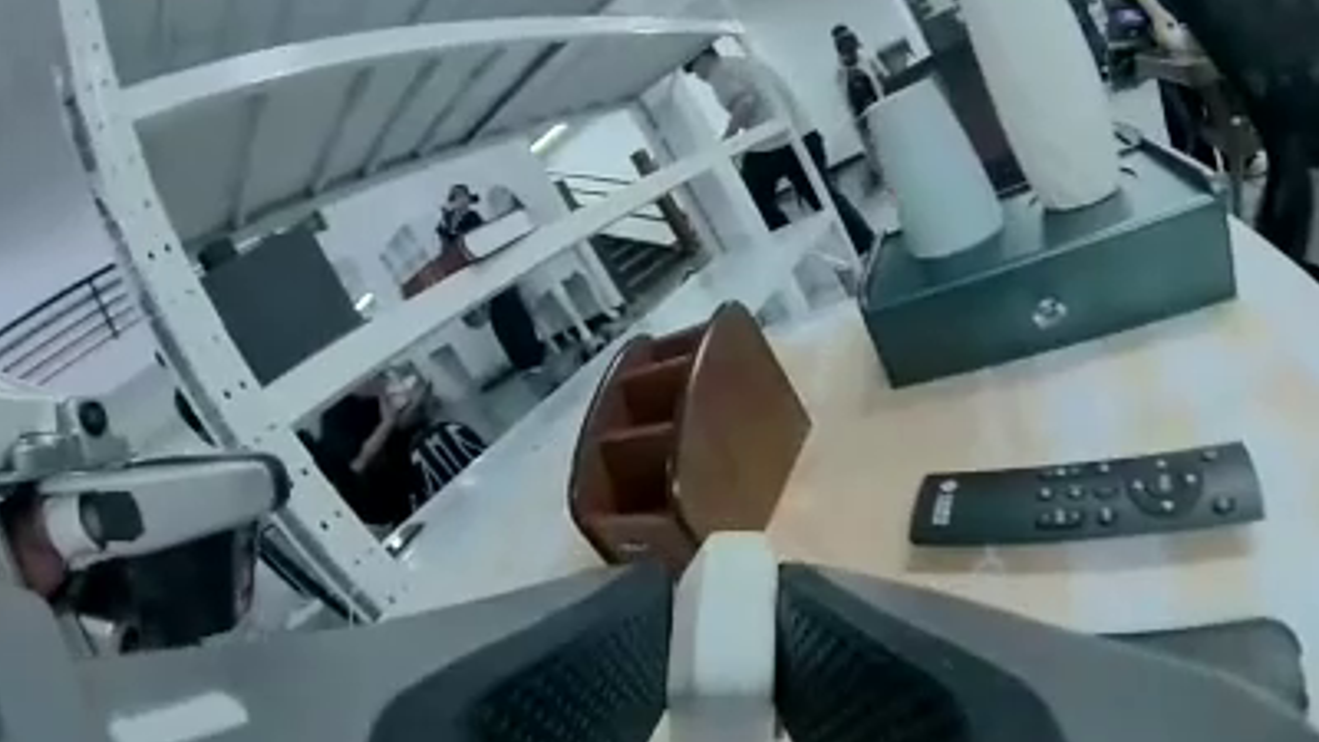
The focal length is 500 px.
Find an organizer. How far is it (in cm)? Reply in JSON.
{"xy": [674, 436], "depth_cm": 27.0}
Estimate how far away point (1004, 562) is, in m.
0.196
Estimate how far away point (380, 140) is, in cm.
100.6
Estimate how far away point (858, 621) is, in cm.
7.4
